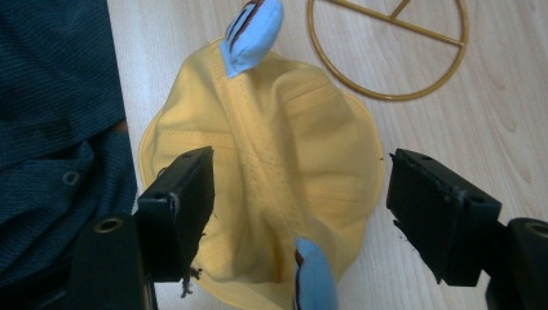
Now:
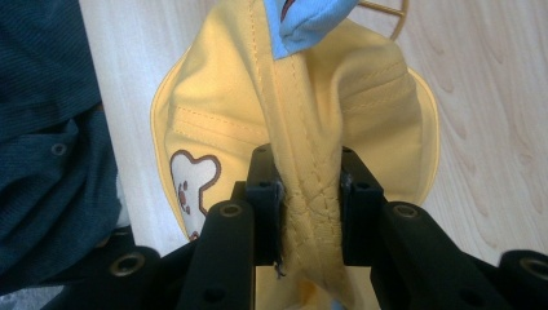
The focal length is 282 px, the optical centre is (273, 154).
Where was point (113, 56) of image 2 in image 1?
[143, 72]
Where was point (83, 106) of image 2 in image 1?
[99, 126]
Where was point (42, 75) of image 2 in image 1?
[55, 89]
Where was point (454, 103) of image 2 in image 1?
[517, 143]
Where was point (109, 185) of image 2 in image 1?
hidden
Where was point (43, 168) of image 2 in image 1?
[49, 200]
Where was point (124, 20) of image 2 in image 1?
[159, 32]
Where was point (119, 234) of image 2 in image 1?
hidden
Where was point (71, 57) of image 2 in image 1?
[90, 70]
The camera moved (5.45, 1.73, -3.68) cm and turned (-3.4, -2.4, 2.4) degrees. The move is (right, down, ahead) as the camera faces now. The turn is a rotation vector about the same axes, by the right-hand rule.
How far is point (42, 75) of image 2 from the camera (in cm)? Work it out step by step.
In image 1: (55, 89)
Lens distortion: small
With the camera's turn undone = (55, 89) rotated by (3.4, 2.4, -2.4) degrees = (68, 82)
Parallax in x = 68 − 42 = 26 px
Pixels from centre = 68 − 273 = -205 px
Depth = (focal length × move right − pixels from centre × move ahead) / parallax = (282 × 5.45 − (-205) × (-3.68)) / 26 = (1536.9 − 754.4) / 26 = 782.5 / 26 = 30.1 cm
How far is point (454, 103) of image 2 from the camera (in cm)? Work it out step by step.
In image 1: (517, 143)
Lens distortion: small
With the camera's turn undone = (517, 143) rotated by (3.4, 2.4, -2.4) degrees = (539, 114)
Parallax in x = 539 − 454 = 85 px
Pixels from centre = 539 − 273 = 266 px
Depth = (focal length × move right − pixels from centre × move ahead) / parallax = (282 × 5.45 − 266 × (-3.68)) / 85 = (1536.9 − (-978.88)) / 85 = 2515.78 / 85 = 29.6 cm
